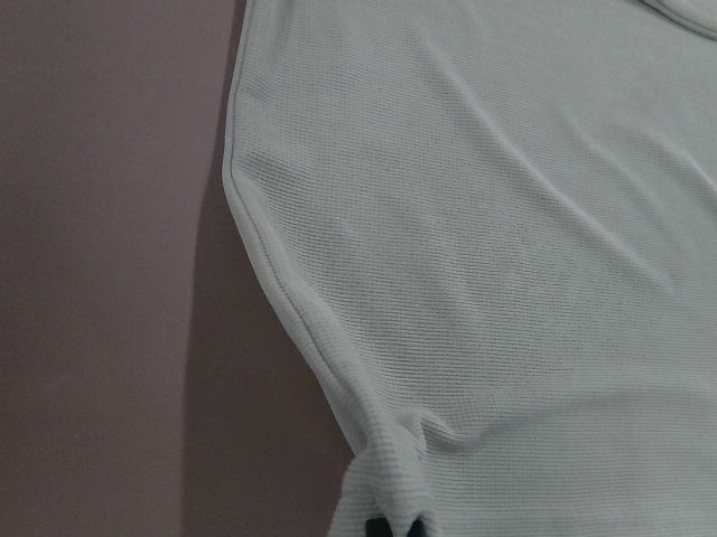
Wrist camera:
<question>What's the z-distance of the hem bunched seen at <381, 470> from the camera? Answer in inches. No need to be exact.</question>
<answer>around 6 inches</answer>
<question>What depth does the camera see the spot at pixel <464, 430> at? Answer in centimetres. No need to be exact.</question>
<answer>around 25 centimetres</answer>
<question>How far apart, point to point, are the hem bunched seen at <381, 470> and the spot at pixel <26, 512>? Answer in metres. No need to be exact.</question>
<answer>around 0.14 metres</answer>
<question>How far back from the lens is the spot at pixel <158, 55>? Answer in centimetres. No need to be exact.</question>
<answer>around 25 centimetres</answer>
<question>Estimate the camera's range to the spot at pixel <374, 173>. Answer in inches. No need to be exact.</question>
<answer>around 11 inches</answer>
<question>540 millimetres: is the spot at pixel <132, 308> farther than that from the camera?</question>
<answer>no</answer>
